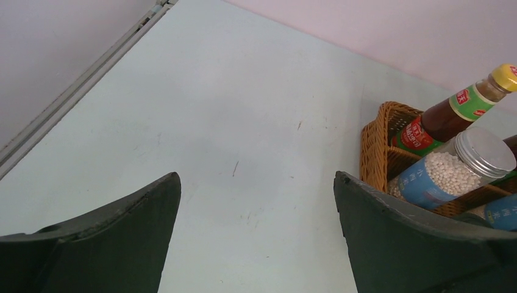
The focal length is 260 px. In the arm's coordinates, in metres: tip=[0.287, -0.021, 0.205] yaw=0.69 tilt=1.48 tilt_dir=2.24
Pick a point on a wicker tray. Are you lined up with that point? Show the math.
Wicker tray: at (386, 160)
Going straight down, the gripper lands at: (220, 254)
Offset right in the image ≈ 0.215 m
Offset up in the image ≈ 0.119 m
Image right, in the arm's axes = (cos(yaw), sin(yaw)) = (cos(0.69), sin(0.69)) = (0.771, 0.637)
Image up, in the arm's axes = (-sin(yaw), cos(yaw)) = (-0.637, 0.771)
Move = offset right * image right + offset up * image up = 0.215 * (0.771, 0.637) + 0.119 * (-0.637, 0.771) = (0.090, 0.229) m
New position = tip + move = (0.287, -0.021) + (0.090, 0.229) = (0.377, 0.208) m
Distance to move = sqrt(0.090^2 + 0.229^2) = 0.246 m
Lined up (within 0.02 m)? 0.246 >= 0.02, so no
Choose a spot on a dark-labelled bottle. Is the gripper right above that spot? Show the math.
Dark-labelled bottle: at (445, 119)
Going straight down, the gripper lands at: (220, 254)
Offset right in the image ≈ 0.272 m
Offset up in the image ≈ 0.153 m
Image right, in the arm's axes = (cos(yaw), sin(yaw)) = (cos(0.69), sin(0.69)) = (0.771, 0.637)
Image up, in the arm's axes = (-sin(yaw), cos(yaw)) = (-0.637, 0.771)
Move = offset right * image right + offset up * image up = 0.272 * (0.771, 0.637) + 0.153 * (-0.637, 0.771) = (0.112, 0.291) m
New position = tip + move = (0.287, -0.021) + (0.112, 0.291) = (0.399, 0.270) m
Distance to move = sqrt(0.112^2 + 0.291^2) = 0.312 m
Lined up (within 0.02 m)? 0.312 >= 0.02, so no
